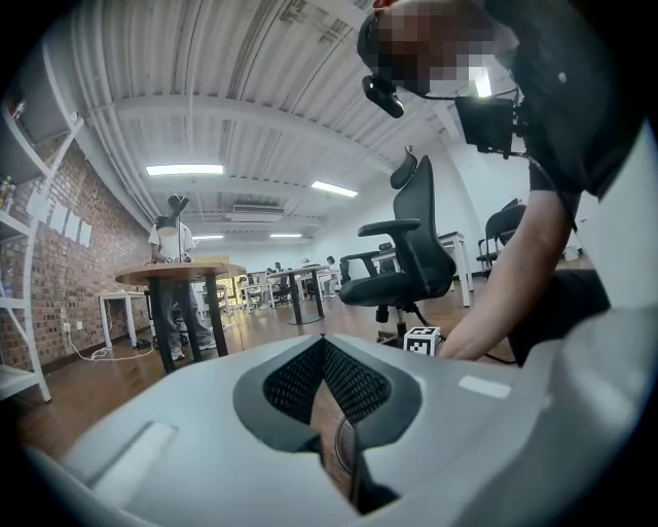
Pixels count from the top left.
estimated depth of the spot at x=255, y=166 (metres) ... 2.4
estimated depth of the spot at x=351, y=249 (metres) ... 4.1
estimated depth of the spot at x=343, y=170 (metres) ... 3.0
estimated depth of the spot at x=224, y=224 (metres) ... 3.6
estimated depth of the spot at x=236, y=213 (metres) ... 3.2
estimated depth of the spot at x=230, y=216 (metres) ... 3.2
